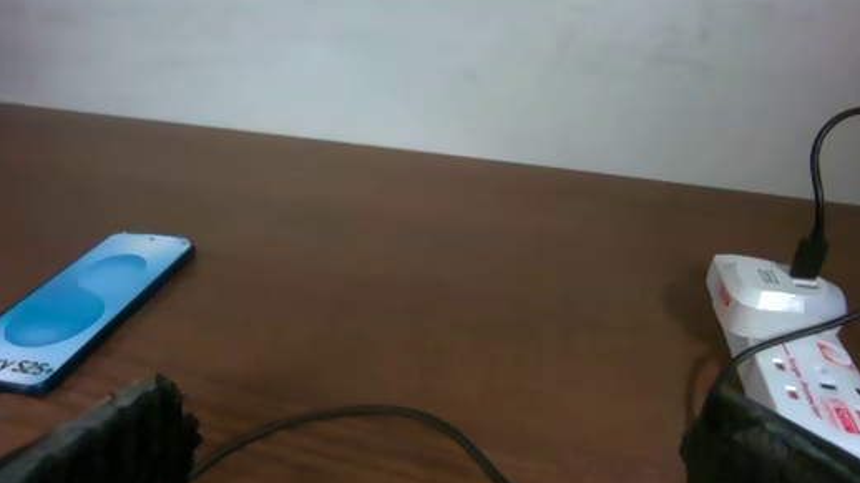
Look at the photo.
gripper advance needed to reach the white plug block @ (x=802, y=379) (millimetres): 171
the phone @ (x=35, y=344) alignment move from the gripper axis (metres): 0.25 left / 0.14 down
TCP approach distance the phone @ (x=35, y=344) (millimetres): 189
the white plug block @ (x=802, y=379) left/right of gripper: right
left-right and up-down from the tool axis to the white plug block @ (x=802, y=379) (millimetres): 206 right / 145 down
